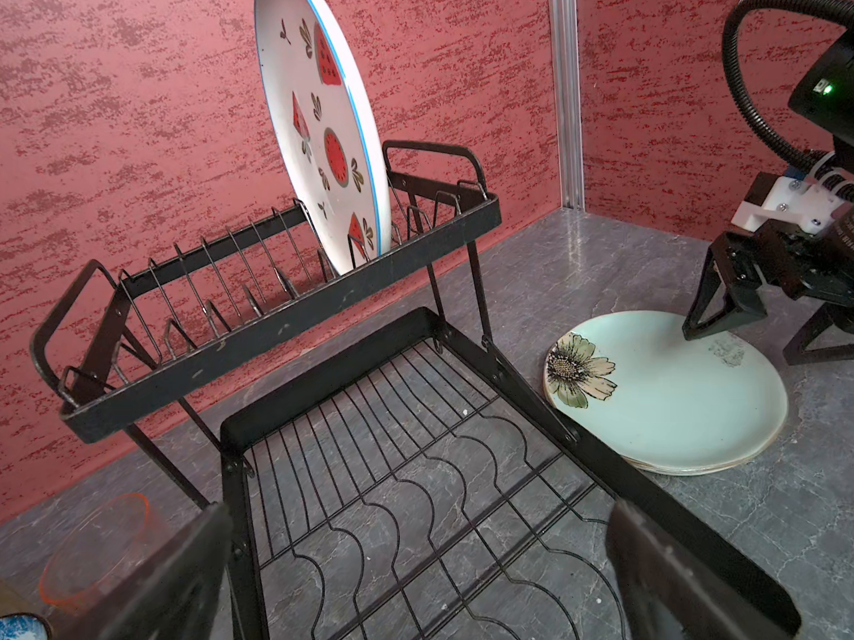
Determine the displacement, expressed in the gripper frame, that brings the fingertips to the white watermelon plate located at column 320, row 124. Use inches. A rough figure will do.
3 inches left, then 3 inches up, then 10 inches forward

Please report the left/right offset of the pale green flower plate located at column 665, row 394 from the gripper. Use inches. A rough figure will do.
10 inches right

How far past the fingertips, in the pointing direction, is the pale green flower plate located at column 665, row 394? Use inches. A rough figure will do.
9 inches

